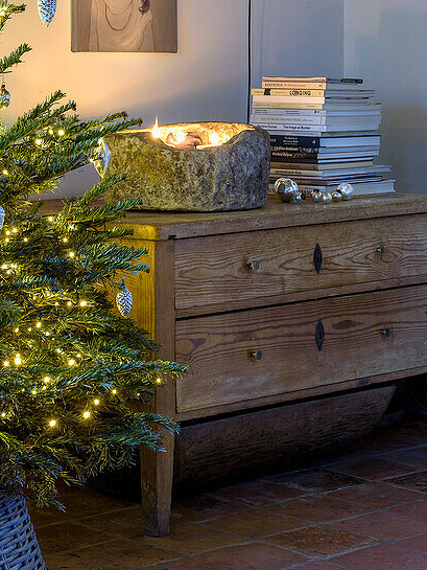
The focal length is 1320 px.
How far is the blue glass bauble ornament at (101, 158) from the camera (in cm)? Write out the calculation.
Endpoints: (102, 137), (102, 178)
Real span ≈ 9.9 cm
Span in pixels = 178 - 137 = 41 px
Distance from the camera = focal length · real span / span in pixels = 1320 · 9.9 / 41 = 318.7 cm
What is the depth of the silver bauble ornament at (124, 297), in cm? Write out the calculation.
Endpoints: (124, 282), (124, 316)
Real span ≈ 7.5 cm
Span in pixels = 316 - 282 = 34 px
Distance from the camera = focal length · real span / span in pixels = 1320 · 7.5 / 34 = 291.2 cm
